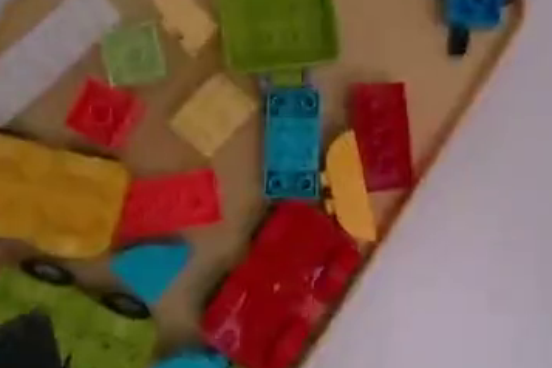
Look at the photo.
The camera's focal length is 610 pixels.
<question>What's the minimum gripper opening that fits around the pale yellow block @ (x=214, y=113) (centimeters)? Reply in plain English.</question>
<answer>The width across the pale yellow block @ (x=214, y=113) works out to 4.4 cm.</answer>
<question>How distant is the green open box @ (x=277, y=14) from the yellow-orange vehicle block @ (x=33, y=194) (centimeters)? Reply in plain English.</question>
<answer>A straight line from the yellow-orange vehicle block @ (x=33, y=194) to the green open box @ (x=277, y=14) would be 17.0 cm long.</answer>
